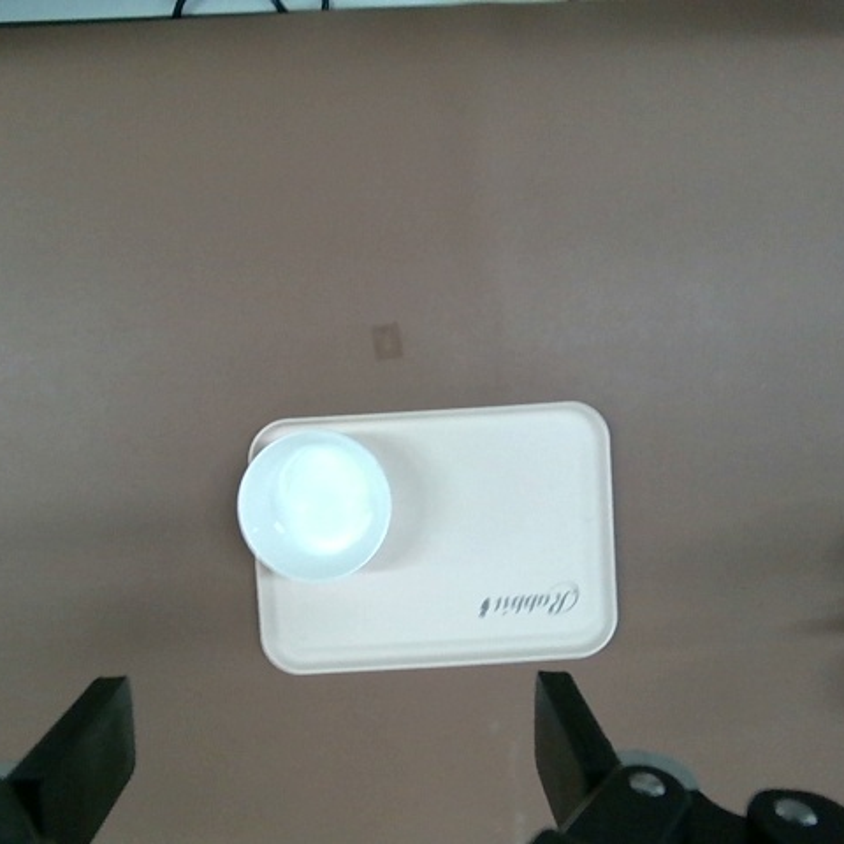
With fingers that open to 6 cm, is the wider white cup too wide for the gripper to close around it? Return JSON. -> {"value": true}
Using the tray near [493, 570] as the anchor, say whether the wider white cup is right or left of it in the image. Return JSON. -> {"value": "left"}
